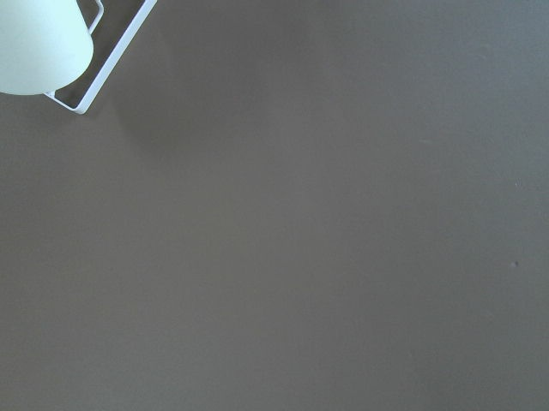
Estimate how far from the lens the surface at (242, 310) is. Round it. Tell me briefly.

The estimated depth of the surface at (242, 310) from the camera is 34cm.

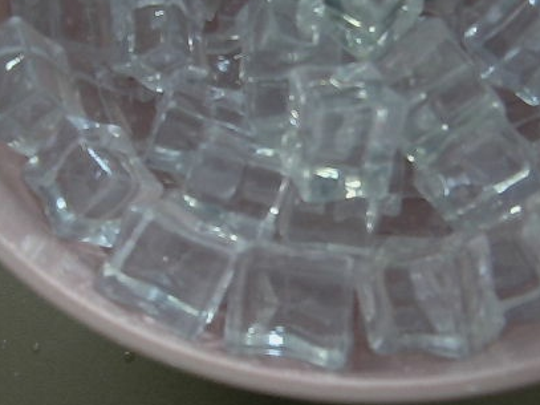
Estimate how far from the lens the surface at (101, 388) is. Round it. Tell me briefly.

The estimated depth of the surface at (101, 388) from the camera is 19cm.

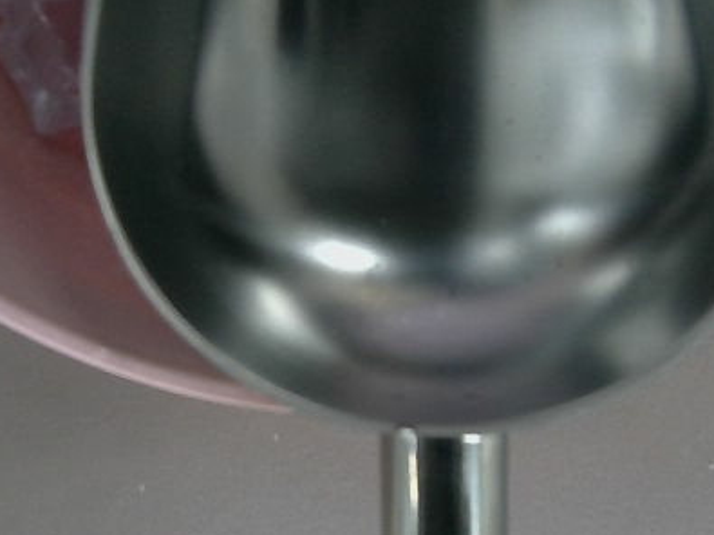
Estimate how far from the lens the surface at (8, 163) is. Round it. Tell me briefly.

The estimated depth of the surface at (8, 163) from the camera is 16cm.

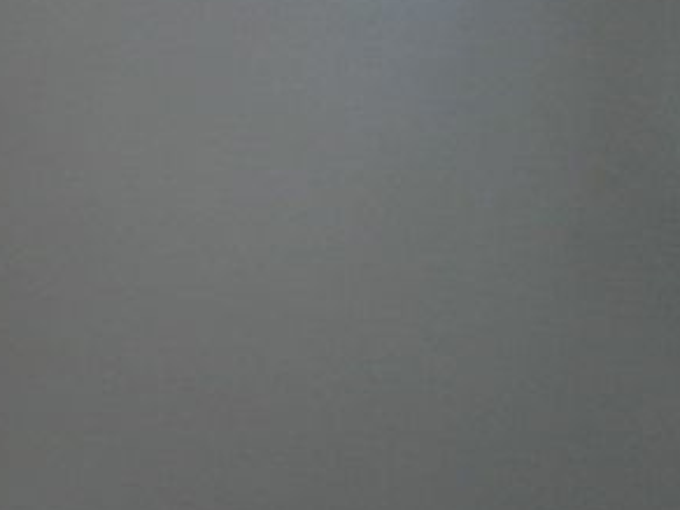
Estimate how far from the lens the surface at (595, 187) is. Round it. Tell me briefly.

The estimated depth of the surface at (595, 187) from the camera is 39cm.

